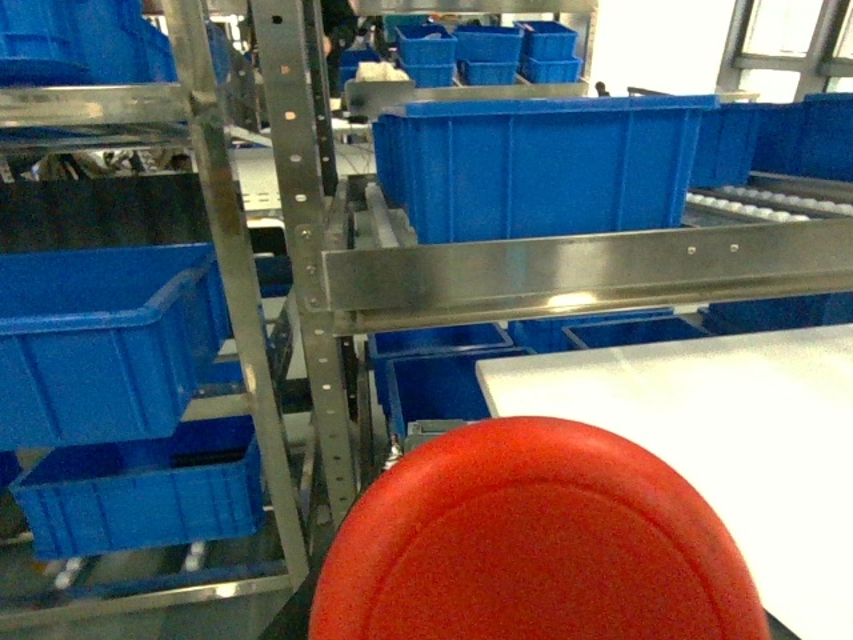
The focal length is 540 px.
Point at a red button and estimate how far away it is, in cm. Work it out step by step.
Position in the image: (533, 535)
Opposite edges: (340, 528), (727, 528)
Apparent size = 727 - 340 = 387 px
True size ~ 5.2 cm
Distance from the camera = focal length * true size / apparent size = 540 * 5.2 / 387 = 7.3 cm
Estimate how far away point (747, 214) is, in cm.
88.2
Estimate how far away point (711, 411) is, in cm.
63.8
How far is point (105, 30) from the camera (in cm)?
64.1
